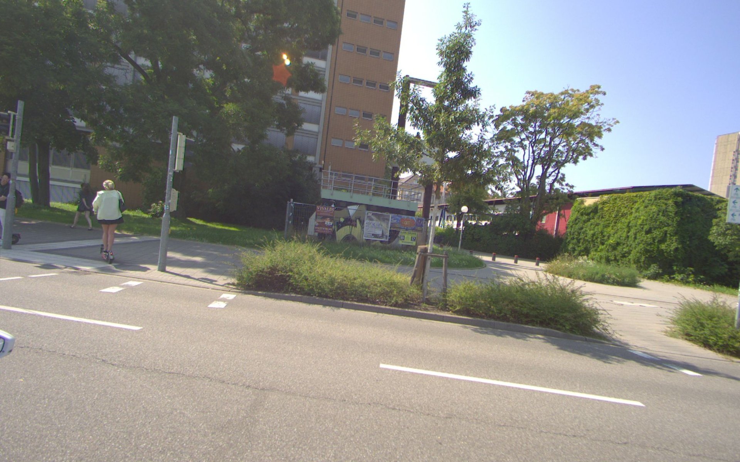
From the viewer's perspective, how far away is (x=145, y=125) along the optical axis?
49.9 feet

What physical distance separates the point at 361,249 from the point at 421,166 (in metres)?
8.06

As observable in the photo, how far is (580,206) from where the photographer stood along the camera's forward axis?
104ft

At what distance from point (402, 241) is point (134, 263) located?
437 inches

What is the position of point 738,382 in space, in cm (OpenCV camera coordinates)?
(566, 209, 586)

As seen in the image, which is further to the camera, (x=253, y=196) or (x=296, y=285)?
(x=253, y=196)

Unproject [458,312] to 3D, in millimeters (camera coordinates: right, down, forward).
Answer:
(1786, 1426, 7879)

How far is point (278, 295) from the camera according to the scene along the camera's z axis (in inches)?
304

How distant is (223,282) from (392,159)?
4607 millimetres

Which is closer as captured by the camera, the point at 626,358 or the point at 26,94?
the point at 626,358

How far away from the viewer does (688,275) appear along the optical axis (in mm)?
23778

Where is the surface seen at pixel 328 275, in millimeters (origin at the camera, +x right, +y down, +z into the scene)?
(-879, 685, 7845)

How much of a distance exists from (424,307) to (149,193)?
26148 millimetres

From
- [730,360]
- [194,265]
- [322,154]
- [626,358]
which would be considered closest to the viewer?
[626,358]

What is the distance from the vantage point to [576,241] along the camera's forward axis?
103 feet

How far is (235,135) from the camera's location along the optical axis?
696 inches

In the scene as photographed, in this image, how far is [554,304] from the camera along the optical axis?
25.5ft

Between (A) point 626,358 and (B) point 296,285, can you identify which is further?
(B) point 296,285

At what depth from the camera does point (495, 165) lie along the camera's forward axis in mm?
8326

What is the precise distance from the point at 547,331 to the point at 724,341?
3785 mm

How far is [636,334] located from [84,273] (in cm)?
1202

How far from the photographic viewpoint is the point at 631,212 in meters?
27.5

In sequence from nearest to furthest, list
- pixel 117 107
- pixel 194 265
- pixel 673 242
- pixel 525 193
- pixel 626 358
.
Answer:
pixel 626 358
pixel 194 265
pixel 117 107
pixel 673 242
pixel 525 193
